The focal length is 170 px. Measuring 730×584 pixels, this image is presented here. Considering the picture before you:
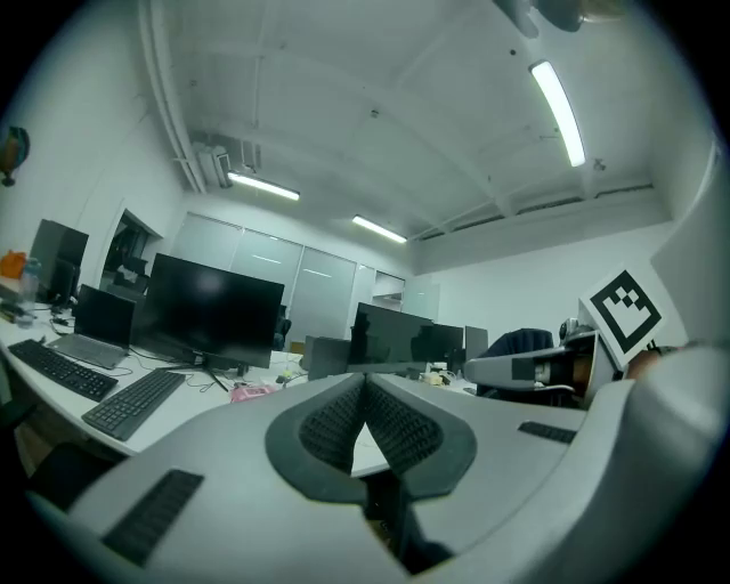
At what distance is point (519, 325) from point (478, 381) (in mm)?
3386

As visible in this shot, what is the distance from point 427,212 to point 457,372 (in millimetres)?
3484

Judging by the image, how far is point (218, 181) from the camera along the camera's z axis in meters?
2.60

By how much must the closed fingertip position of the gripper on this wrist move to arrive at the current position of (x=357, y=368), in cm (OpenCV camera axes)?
(-3.8, 36.3, 73.6)

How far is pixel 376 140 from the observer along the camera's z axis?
2270mm

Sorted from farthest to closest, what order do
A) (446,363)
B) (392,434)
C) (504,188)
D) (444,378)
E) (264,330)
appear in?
(504,188), (446,363), (444,378), (264,330), (392,434)

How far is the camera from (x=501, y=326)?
2.59 meters

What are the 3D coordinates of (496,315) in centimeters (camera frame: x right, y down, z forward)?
(245.4, 49.4, 271.5)

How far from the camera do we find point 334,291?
3752 mm

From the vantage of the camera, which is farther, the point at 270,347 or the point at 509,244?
the point at 509,244

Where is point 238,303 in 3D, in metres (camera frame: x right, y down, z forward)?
(-0.522, 0.065, 0.635)

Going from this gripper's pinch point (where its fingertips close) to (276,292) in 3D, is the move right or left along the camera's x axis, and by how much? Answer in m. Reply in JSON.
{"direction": "left", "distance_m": 0.385}

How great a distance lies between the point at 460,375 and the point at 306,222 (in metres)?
3.84

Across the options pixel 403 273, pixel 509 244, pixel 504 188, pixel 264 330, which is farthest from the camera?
pixel 403 273

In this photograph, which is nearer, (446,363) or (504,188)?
(446,363)

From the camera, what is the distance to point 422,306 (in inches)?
164.83

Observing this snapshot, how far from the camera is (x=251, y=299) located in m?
0.66

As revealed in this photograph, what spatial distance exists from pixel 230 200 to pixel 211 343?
371.1cm

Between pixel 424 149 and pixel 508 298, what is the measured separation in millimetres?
2934

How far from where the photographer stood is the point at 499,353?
39.1 centimetres

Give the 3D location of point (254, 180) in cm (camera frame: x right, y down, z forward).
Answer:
(-175.1, -174.5, 226.2)

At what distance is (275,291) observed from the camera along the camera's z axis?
0.70 metres

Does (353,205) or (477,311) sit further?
(353,205)

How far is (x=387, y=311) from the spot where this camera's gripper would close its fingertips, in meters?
0.88

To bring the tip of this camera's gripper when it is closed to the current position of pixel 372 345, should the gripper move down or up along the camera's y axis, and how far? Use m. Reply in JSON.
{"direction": "down", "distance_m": 0.251}

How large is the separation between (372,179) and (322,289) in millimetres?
2460

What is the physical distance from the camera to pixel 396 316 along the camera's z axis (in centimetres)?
100.8
